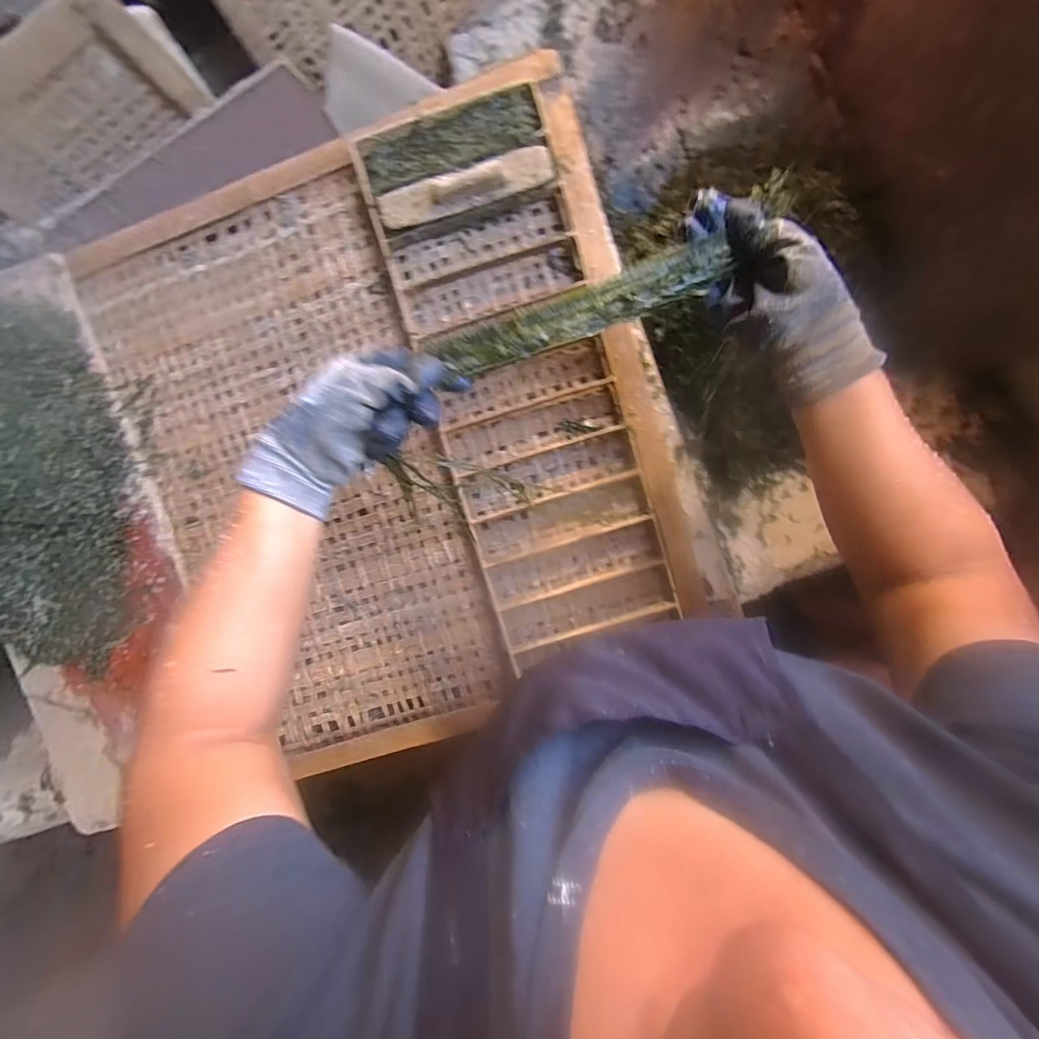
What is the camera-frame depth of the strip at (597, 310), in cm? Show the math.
Edge pixels: (446, 363), (730, 254)
Physical size across the view: about 25.9 cm
Size in the image = sqrt((730 - 446)^2 + (363 - 254)^2) = 304 px
Focal length: about 450 px
Distance from the camera = focal length * physical size / size in the image = 450 * 25.9 / 304 = 38.3 cm
